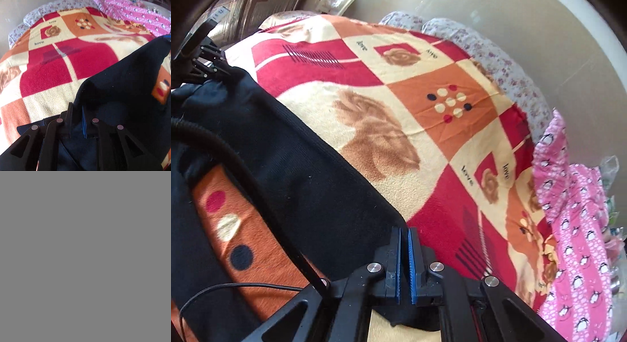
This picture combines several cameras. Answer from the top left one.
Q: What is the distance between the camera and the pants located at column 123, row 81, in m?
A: 0.139 m
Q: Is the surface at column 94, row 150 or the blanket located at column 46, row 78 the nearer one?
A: The surface at column 94, row 150
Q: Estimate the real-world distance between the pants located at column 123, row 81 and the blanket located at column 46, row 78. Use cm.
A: 15.7 cm
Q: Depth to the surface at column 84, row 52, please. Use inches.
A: 7.5 in
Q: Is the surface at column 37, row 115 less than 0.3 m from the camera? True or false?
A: True
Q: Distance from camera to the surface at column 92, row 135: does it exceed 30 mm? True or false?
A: True
